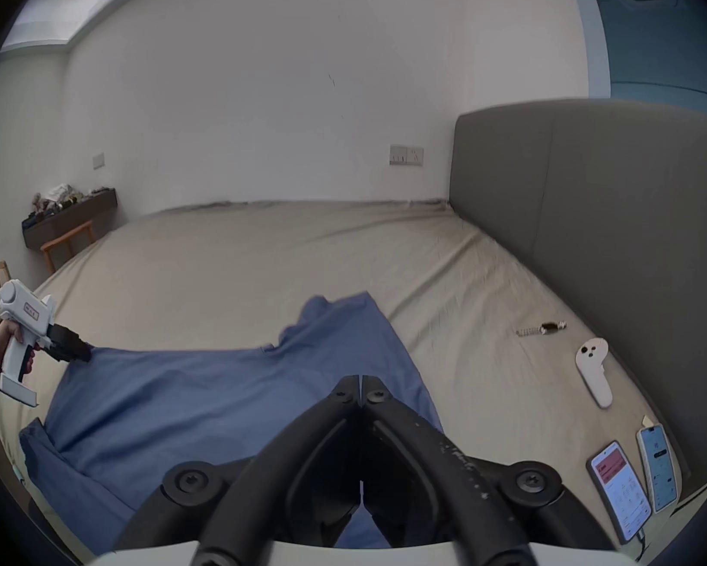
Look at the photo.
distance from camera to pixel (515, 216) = 63.6 centimeters.
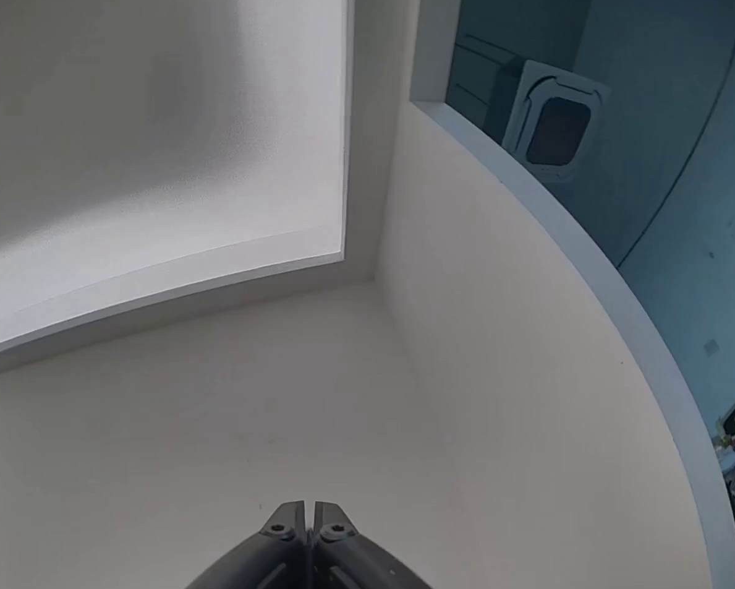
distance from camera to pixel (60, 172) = 84.9 centimeters.
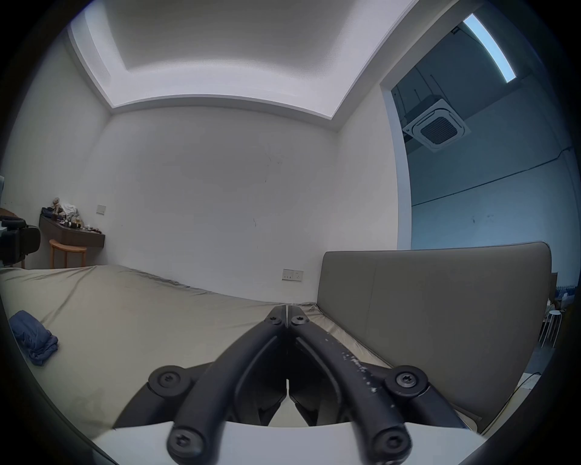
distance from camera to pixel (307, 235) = 152.7 centimeters.
